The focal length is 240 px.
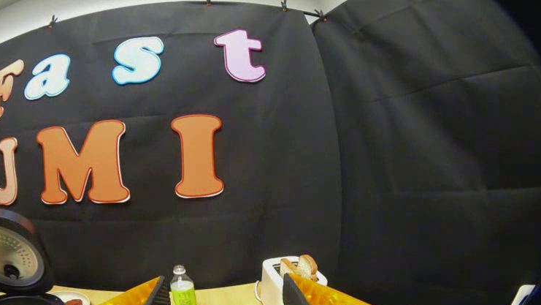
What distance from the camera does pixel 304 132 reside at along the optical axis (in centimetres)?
90.8

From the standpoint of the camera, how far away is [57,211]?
21.13 inches

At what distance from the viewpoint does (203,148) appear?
0.760m

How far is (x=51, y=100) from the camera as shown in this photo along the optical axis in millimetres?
557

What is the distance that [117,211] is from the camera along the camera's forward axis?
629 millimetres

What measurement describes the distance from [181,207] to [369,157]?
2.331 feet

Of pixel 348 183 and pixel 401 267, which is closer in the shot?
pixel 401 267

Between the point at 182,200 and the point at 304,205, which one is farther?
the point at 304,205

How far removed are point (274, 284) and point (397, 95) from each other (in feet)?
2.572

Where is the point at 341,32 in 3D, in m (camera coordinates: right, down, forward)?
(0.369, -0.648, 0.949)

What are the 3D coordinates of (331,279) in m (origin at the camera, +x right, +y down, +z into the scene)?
(0.310, 0.637, 0.896)

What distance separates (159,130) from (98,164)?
0.816ft

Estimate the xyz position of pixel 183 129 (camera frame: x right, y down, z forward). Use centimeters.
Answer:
(-28.7, -9.0, 73.8)

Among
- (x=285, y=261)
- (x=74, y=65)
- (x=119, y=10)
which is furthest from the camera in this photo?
(x=119, y=10)

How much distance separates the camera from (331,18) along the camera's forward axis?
988 millimetres

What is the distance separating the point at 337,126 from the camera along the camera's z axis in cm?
97.4

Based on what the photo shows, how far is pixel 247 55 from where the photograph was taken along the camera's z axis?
856 millimetres

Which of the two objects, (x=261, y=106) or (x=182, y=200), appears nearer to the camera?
(x=182, y=200)

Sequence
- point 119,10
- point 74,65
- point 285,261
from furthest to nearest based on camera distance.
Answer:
point 119,10, point 74,65, point 285,261

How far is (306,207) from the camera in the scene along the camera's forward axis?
88.3 centimetres

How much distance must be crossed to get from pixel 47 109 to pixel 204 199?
726 mm

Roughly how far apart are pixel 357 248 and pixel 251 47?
3.264 ft

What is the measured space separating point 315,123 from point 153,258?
0.844 meters
